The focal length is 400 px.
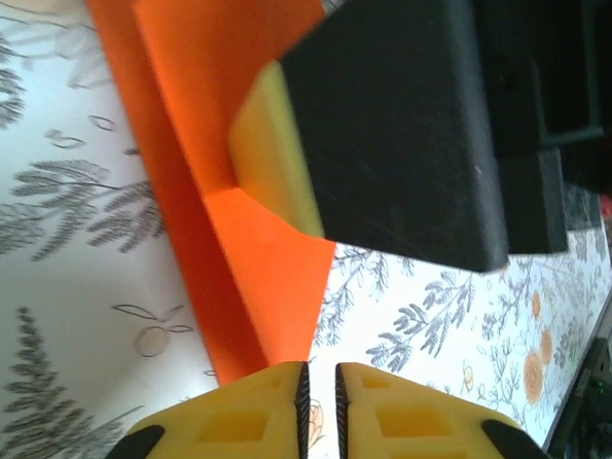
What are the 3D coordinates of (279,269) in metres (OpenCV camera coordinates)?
(-0.009, 0.013, 0.135)

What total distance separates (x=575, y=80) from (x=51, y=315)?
116mm

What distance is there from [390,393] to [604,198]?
0.216 ft

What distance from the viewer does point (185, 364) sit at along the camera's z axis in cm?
11.2

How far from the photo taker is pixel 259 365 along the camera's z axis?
128 mm

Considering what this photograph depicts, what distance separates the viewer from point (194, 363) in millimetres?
114

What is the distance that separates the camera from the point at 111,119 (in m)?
0.105

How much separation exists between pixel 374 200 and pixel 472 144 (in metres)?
0.020

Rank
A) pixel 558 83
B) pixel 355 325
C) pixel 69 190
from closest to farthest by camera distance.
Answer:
pixel 558 83 → pixel 69 190 → pixel 355 325

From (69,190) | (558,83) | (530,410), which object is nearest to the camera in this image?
(558,83)

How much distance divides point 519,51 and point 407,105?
23 mm

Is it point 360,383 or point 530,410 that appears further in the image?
point 530,410

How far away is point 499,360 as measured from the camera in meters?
0.255

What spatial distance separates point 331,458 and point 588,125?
0.135m

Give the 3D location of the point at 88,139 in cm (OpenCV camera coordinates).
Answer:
(-5.4, -2.3, 10.1)

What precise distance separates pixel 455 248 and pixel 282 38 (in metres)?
0.106

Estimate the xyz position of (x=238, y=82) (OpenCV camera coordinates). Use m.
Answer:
(-0.021, -0.045, 0.122)

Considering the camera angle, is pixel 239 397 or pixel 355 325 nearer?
pixel 239 397

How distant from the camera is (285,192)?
0.282 ft

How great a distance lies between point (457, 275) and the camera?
0.741 ft

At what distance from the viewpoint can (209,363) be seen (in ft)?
0.385

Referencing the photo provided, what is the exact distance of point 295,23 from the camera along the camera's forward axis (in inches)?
5.87
